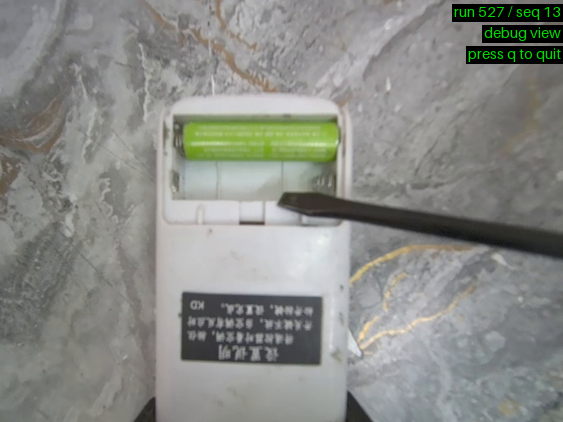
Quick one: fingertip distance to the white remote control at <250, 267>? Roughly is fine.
around 0.05 m

